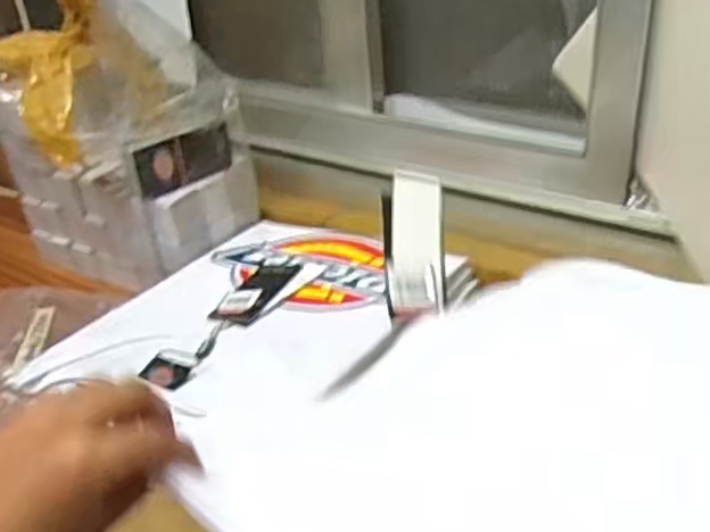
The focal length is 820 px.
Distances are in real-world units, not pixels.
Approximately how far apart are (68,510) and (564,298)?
0.37 meters

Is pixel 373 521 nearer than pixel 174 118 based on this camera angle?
Yes

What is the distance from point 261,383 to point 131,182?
1.044ft

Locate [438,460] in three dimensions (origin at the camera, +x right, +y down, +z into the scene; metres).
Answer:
(0.043, 0.100, 0.413)

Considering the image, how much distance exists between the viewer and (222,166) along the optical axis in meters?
0.87

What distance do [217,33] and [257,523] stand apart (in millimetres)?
753

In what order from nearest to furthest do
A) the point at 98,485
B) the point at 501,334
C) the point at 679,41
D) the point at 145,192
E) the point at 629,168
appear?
the point at 98,485 → the point at 501,334 → the point at 679,41 → the point at 629,168 → the point at 145,192

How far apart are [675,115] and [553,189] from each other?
13.7 cm

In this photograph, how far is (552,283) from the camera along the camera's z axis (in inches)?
23.66

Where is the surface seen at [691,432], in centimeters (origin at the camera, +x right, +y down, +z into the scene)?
(17.2, 8.6, 42.0)

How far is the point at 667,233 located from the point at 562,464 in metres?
0.38

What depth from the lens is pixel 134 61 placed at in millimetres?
830

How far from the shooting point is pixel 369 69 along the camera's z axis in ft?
2.85

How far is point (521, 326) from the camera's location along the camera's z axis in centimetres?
55.4

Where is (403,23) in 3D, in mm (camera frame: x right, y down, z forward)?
(48, -241, 860)

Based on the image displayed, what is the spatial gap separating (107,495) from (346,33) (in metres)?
0.64

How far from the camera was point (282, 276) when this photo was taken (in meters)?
0.80

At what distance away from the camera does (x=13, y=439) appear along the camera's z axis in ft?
1.01

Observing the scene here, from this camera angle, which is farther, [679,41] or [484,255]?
[484,255]

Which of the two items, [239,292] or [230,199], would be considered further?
[230,199]

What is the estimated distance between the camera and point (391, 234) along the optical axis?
63.9 cm

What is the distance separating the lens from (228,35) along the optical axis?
97.1cm

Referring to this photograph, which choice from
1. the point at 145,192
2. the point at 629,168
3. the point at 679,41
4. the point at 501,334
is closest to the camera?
the point at 501,334
